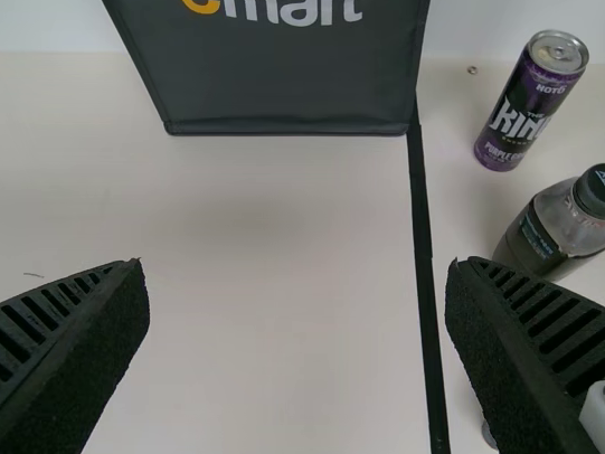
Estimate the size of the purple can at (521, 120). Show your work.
Actual size ≈ 15.5 cm
Edge pixels: (495, 170), (567, 34)
Size in the image = √((567 − 495)² + (170 − 34)²) = 154 px
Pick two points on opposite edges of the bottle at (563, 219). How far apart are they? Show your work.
Actual size ≈ 6.5 cm
Edge pixels: (544, 190), (589, 258)
Size in the image = √((589 − 544)² + (258 − 190)²) = 82 px
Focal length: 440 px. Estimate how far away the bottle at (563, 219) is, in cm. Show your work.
Distance = focal length × actual size / size in the image = 440 × 6.5 / 82 = 34.9 cm
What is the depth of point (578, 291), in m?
0.457
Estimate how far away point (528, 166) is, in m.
0.521
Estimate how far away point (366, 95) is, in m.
0.469
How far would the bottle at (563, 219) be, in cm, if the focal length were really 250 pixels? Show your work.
Distance = focal length × actual size / size in the image = 250 × 6.5 / 82 = 19.8 cm
